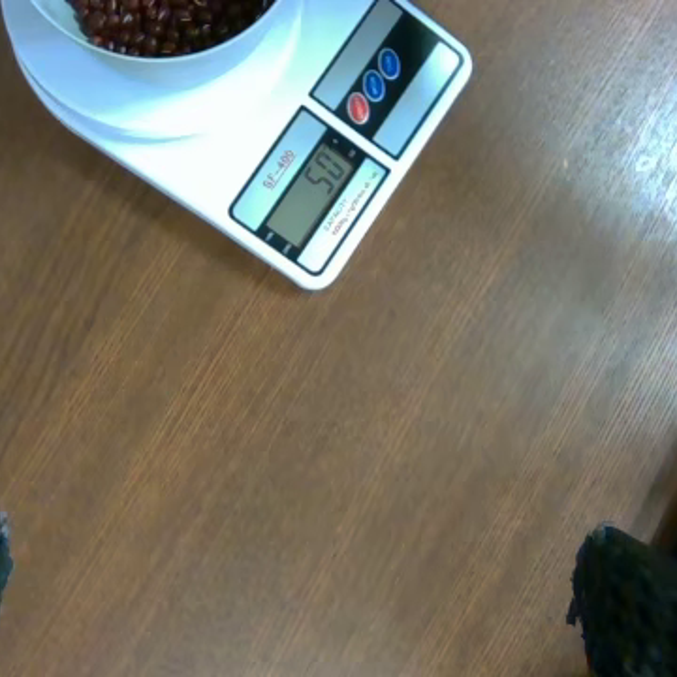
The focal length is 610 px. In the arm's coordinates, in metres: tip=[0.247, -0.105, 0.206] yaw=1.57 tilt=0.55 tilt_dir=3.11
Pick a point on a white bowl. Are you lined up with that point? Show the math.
White bowl: at (177, 72)
Spot straight below the gripper: (290, 445)
Error right in the picture ≈ -0.048 m
Error up in the picture ≈ 0.159 m
Picture right, in the arm's axes = (cos(yaw), sin(yaw)) = (cos(1.57), sin(1.57)) = (0.001, 1.000)
Picture up, in the arm's axes = (-sin(yaw), cos(yaw)) = (-1.000, 0.001)
Move = error right * picture right + error up * picture up = -0.048 * (0.001, 1.000) + 0.159 * (-1.000, 0.001) = (-0.159, -0.048) m
Target = tip + move = (0.247, -0.105) + (-0.159, -0.048) = (0.088, -0.153) m
Length of the move = sqrt((-0.159)^2 + (-0.048)^2) = 0.166 m
Lined up (within 0.02 m)? 0.166 >= 0.02, so no
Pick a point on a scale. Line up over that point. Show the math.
Scale: at (277, 147)
Spot straight below the gripper: (290, 445)
Error right in the picture ≈ -0.008 m
Error up in the picture ≈ 0.149 m
Picture right, in the arm's axes = (cos(yaw), sin(yaw)) = (cos(1.57), sin(1.57)) = (0.001, 1.000)
Picture up, in the arm's axes = (-sin(yaw), cos(yaw)) = (-1.000, 0.001)
Move = error right * picture right + error up * picture up = -0.008 * (0.001, 1.000) + 0.149 * (-1.000, 0.001) = (-0.149, -0.008) m
Target = tip + move = (0.247, -0.105) + (-0.149, -0.008) = (0.098, -0.113) m
Length of the move = sqrt((-0.149)^2 + (-0.008)^2) = 0.149 m
Lined up to begin with (within 0.02 m)? 0.149 >= 0.02, so no
